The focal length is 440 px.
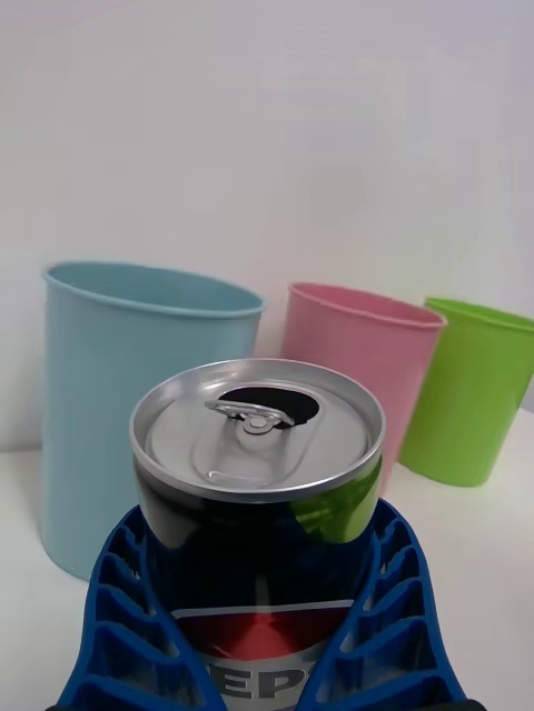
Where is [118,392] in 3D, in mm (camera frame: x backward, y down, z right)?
(-280, 22, -94)

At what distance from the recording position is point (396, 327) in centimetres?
38.4

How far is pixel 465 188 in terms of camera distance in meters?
0.613

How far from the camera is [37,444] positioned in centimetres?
48.0

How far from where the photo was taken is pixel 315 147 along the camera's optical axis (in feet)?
1.638

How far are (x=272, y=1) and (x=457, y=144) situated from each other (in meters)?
0.301

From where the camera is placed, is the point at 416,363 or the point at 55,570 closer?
the point at 55,570

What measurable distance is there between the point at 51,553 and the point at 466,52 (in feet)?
2.333

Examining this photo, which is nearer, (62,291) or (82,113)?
(62,291)

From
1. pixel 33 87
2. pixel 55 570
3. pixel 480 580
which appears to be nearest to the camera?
pixel 55 570

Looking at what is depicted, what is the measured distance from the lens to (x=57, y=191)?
1.341 ft

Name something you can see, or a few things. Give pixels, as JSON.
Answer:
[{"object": "can", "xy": [259, 490]}]

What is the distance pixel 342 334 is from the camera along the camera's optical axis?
394 millimetres

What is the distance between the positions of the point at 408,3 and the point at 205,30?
0.817 feet

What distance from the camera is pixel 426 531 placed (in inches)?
18.50

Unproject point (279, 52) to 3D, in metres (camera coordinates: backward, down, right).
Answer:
(-0.451, -0.319, 0.015)

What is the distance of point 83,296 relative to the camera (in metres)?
0.262

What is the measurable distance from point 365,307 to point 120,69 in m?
0.348
